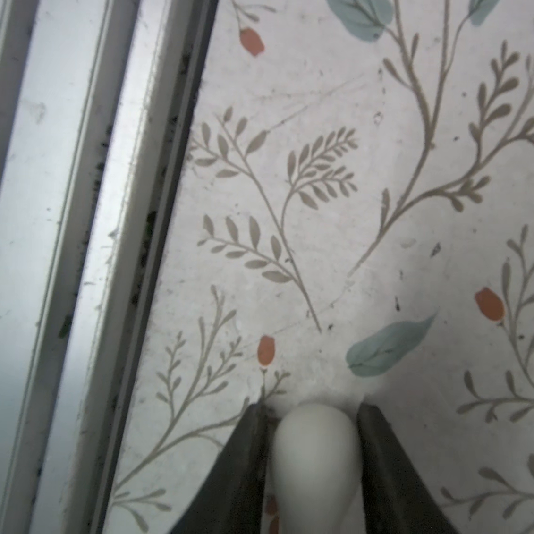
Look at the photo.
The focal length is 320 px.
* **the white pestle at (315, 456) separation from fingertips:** 15 millimetres
